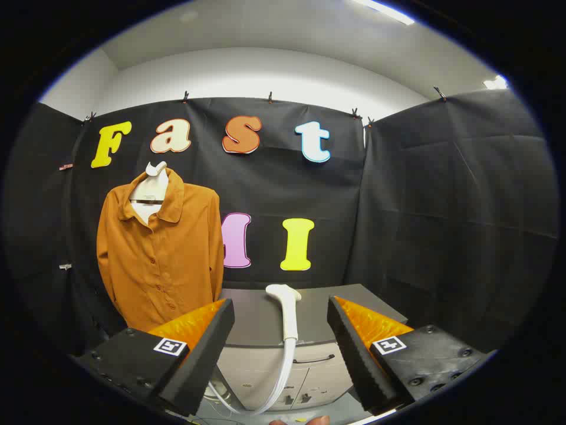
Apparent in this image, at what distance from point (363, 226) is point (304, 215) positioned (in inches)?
13.74

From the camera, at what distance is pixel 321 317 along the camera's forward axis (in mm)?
442

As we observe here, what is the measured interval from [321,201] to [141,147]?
104.8 centimetres

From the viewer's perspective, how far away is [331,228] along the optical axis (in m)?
1.02

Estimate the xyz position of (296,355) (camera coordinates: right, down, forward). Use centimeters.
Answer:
(3.0, 36.8, 31.8)

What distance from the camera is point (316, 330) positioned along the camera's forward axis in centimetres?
38.2

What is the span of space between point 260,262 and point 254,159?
23.49 inches

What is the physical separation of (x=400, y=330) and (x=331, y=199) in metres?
0.98

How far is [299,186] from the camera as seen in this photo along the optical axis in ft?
3.23

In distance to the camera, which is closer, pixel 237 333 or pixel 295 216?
pixel 237 333

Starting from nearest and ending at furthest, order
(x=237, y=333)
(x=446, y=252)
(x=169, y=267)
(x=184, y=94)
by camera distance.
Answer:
1. (x=237, y=333)
2. (x=169, y=267)
3. (x=446, y=252)
4. (x=184, y=94)

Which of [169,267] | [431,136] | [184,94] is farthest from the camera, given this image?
[184,94]

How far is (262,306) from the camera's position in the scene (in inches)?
20.12

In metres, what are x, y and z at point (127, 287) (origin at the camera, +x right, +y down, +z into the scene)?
(-0.495, 0.265, 0.415)

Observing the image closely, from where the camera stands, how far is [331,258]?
1.03 m

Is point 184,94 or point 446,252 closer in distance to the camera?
point 446,252

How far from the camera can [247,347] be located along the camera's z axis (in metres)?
0.31

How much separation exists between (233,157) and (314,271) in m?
0.81

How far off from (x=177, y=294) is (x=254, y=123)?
95.1 cm

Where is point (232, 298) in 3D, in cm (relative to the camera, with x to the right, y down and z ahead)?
(-16.4, 31.7, 55.3)

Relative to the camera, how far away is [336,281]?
104.4 cm

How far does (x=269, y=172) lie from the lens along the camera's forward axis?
952 millimetres

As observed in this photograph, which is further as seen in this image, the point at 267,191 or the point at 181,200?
the point at 267,191
